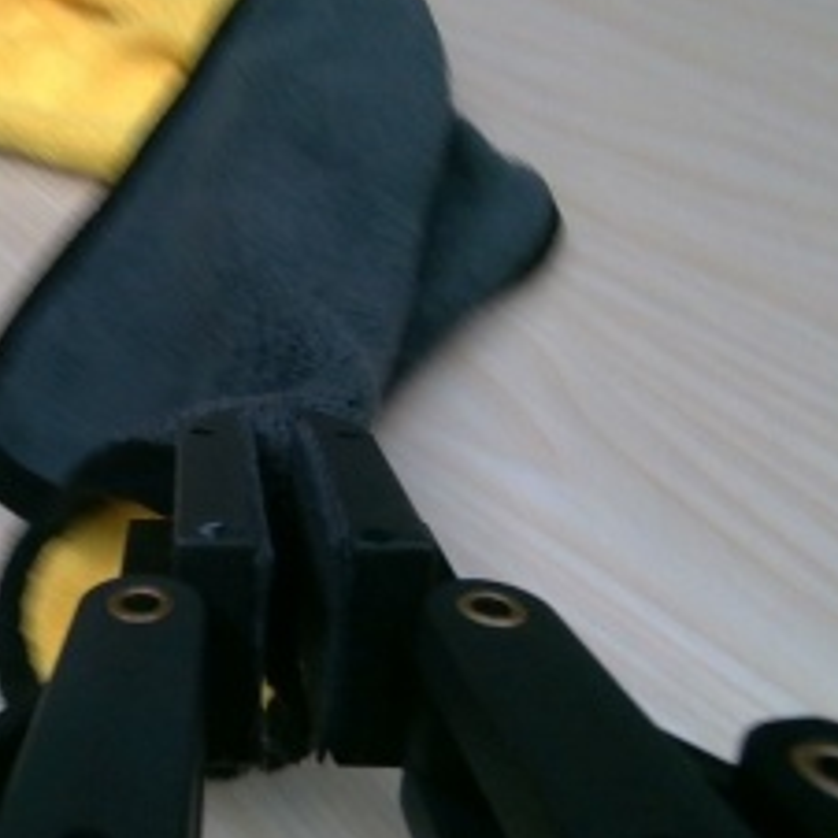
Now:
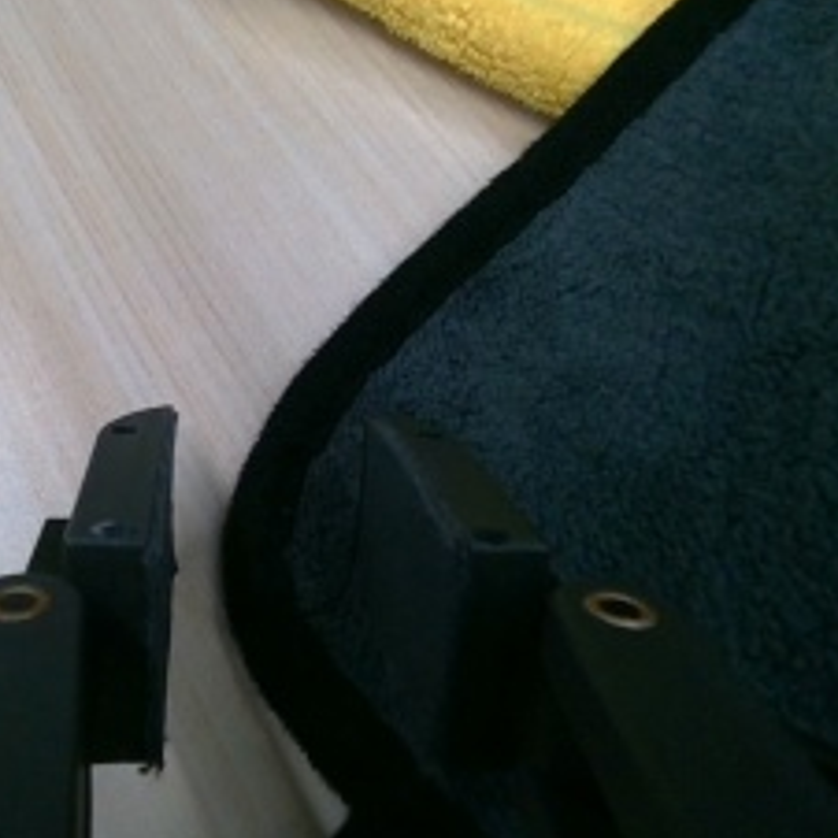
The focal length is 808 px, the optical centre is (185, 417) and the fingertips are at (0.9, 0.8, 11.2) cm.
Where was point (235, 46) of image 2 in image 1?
out of view
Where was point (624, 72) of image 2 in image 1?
[145, 152]
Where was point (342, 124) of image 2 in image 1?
[9, 210]
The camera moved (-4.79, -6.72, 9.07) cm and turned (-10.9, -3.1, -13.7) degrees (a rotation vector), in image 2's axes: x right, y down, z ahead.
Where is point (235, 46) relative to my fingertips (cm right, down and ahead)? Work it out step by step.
Same point in image 1: out of view, so can't triangulate
Depth ≈ 15.1 cm
Right of the camera = (x − centre x) × depth / focal length = (235 − 185) × 15.1 / 808 = 0.9 cm
Down from the camera = (y − centre y) × depth / focal length = (46 − 417) × 15.1 / 808 = -6.9 cm
From the fingertips = (right, down, depth) − fingertips = (0.9, -6.9, 15.1) − (0.9, 0.8, 11.2) = (0.0, -7.7, 3.9) cm
Would the fingertips close on that exact spot? no
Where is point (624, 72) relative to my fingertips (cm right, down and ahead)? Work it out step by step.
Same point in image 1: (145, 152)
Lens distortion: small
Corrected for the turn = (145, 152) rotated by (10.9, 3.1, 13.7) degrees = (276, -28)
Shift in x = 276 − 624 = -348 px
Pixels from centre = 276 − 185 = 91 px
Depth = (focal length × move right − pixels from centre × move ahead) / shift = (808 × (-4.79) − 91 × 9.07) / (-348) = (-3870.32 − 825.37) / (-348) = -4695.69 / (-348) = 13.5 cm
Right of the camera = (x − centre x) × depth / focal length = (624 − 185) × 13.5 / 808 = 7.3 cm
Down from the camera = (y − centre y) × depth / focal length = (72 − 417) × 13.5 / 808 = -5.8 cm
From the fingertips = (right, down, depth) − fingertips = (7.3, -5.8, 13.5) − (0.9, 0.8, 11.2) = (6.4, -6.6, 2.3) cm
Would the fingertips close on that exact spot? no
